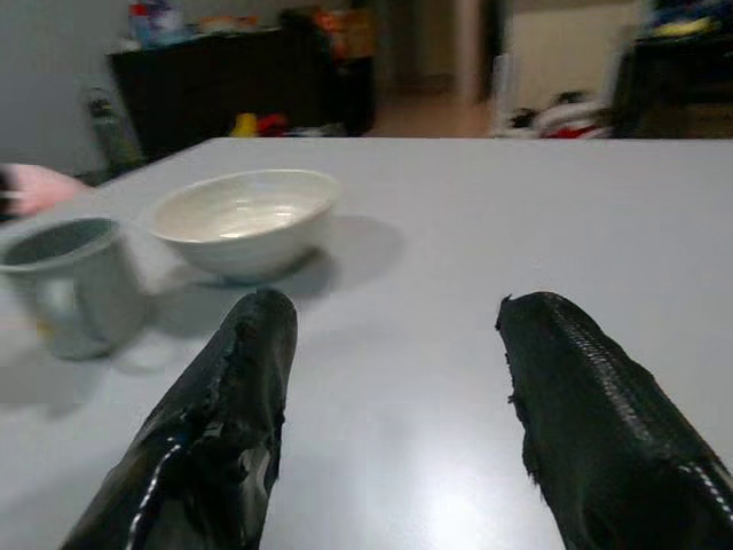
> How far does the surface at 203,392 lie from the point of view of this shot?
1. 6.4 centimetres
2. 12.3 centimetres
1
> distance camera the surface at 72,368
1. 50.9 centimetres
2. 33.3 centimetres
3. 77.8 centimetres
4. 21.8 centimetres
2
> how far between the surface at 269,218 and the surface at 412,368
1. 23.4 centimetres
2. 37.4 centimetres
1
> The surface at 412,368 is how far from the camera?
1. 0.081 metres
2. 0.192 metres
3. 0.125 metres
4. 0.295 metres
4
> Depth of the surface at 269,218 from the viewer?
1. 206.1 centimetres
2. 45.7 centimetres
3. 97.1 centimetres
2
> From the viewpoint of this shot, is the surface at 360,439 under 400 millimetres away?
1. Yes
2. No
1
